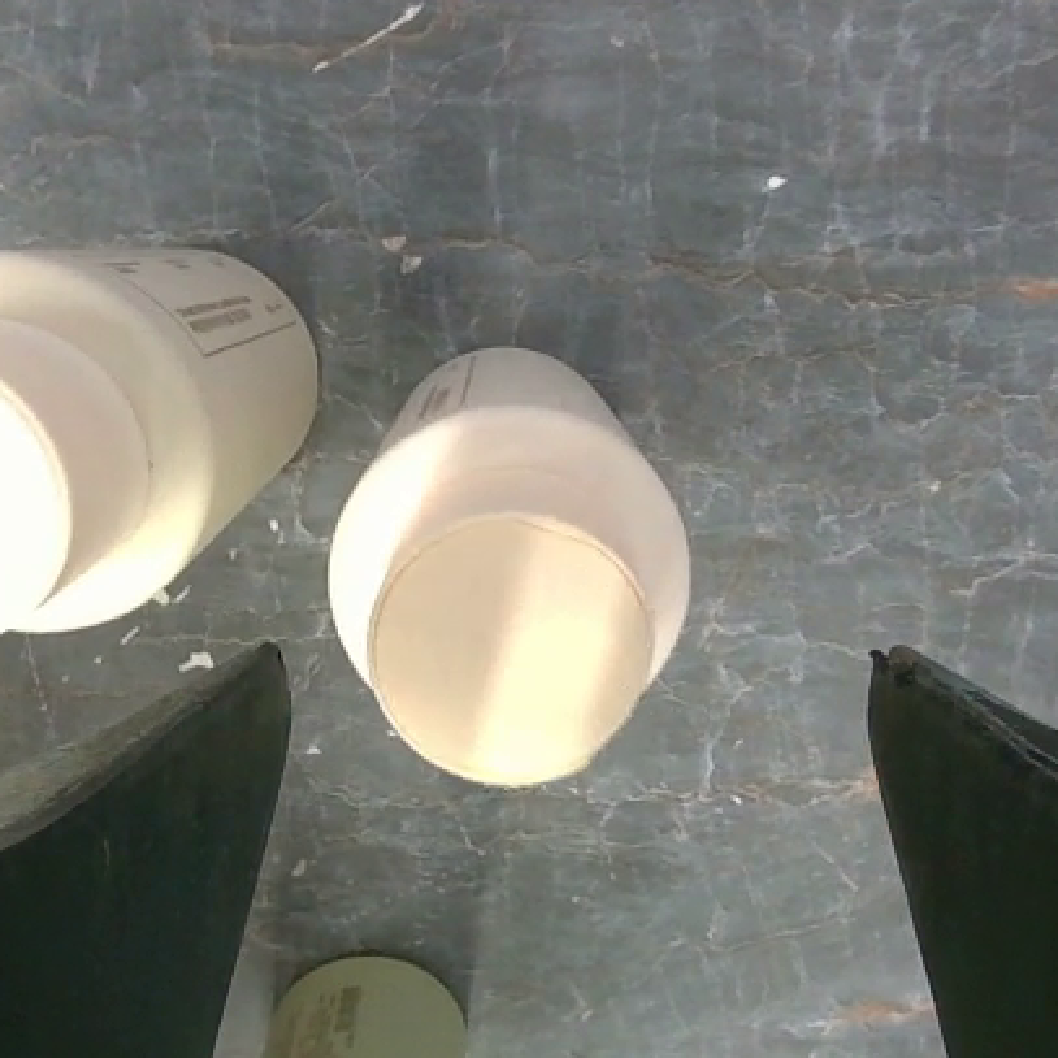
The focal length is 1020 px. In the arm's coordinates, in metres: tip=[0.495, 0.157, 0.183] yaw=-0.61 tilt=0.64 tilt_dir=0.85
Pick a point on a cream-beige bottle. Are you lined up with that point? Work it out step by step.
Cream-beige bottle: at (19, 435)
Going straight down, the gripper lands at: (568, 653)
Offset right in the image: about -0.079 m
Offset up in the image: about 0.036 m
Image right, in the arm's axes = (cos(yaw), sin(yaw)) = (cos(-0.61), sin(-0.61)) = (0.820, -0.573)
Image up, in the arm's axes = (-sin(yaw), cos(yaw)) = (0.573, 0.820)
Move = offset right * image right + offset up * image up = -0.079 * (0.820, -0.573) + 0.036 * (0.573, 0.820) = (-0.044, 0.075) m
Goal = tip + move = (0.495, 0.157) + (-0.044, 0.075) = (0.451, 0.232) m
Distance to move = sqrt((-0.044)^2 + 0.075^2) = 0.087 m
Lined up (within 0.02 m)? 0.087 >= 0.02, so no
